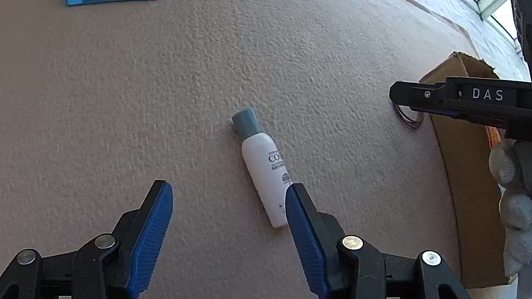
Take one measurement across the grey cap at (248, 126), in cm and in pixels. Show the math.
True size ≈ 1.7 cm
Edge pixels: (241, 110), (252, 135)
Size in the image = √((252 - 241)² + (135 - 110)²) = 27 px
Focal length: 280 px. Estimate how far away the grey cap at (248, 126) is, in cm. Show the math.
Depth = focal length · true size / size in the image = 280 · 1.7 / 27 = 17.6 cm
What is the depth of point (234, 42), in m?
0.207
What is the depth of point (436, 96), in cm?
15.4
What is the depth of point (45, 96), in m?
0.146
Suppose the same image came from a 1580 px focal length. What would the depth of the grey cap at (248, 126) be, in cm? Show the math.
Depth = focal length · true size / size in the image = 1580 · 1.7 / 27 = 99.5 cm
